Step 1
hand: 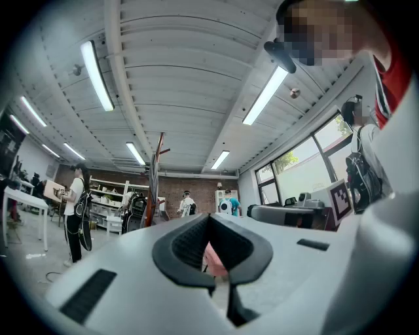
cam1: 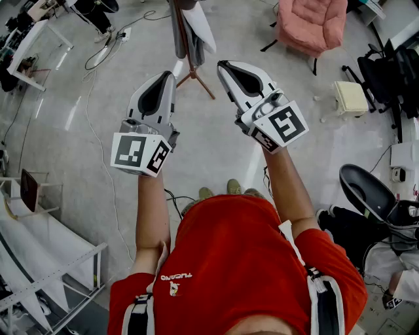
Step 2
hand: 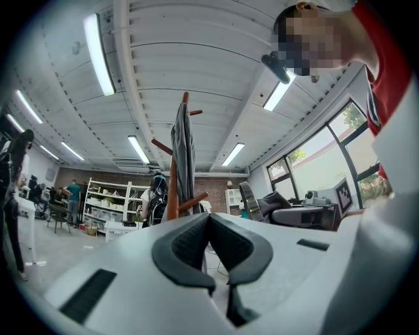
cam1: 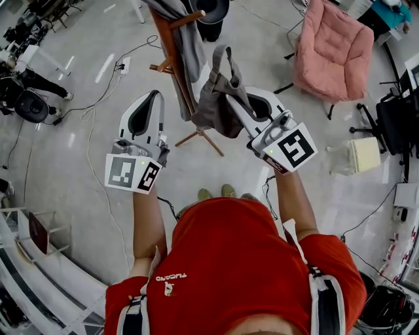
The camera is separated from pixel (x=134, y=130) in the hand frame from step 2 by 2.06 m.
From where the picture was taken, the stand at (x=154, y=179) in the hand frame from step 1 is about 0.57 m away.
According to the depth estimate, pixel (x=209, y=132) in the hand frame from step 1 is 2.44 m from the camera.
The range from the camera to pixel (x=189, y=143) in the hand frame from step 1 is 2.83 m.
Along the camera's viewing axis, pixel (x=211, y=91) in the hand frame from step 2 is 1.47 m out.
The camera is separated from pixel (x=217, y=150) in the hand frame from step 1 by 3.22 m.
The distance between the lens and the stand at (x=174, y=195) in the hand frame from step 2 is 0.26 m.
